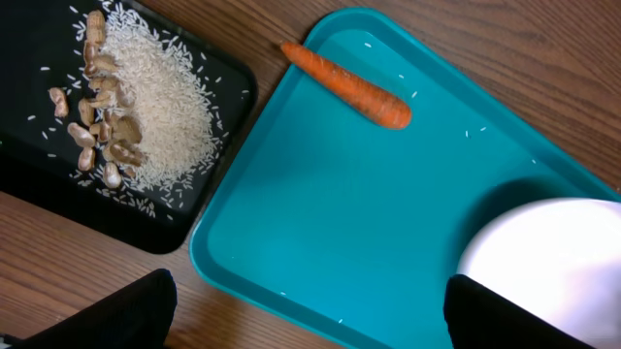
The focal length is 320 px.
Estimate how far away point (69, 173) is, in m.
0.29
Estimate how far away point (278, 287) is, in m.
0.34
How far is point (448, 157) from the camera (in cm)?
31.7
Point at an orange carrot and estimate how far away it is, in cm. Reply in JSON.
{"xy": [380, 106], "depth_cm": 26.9}
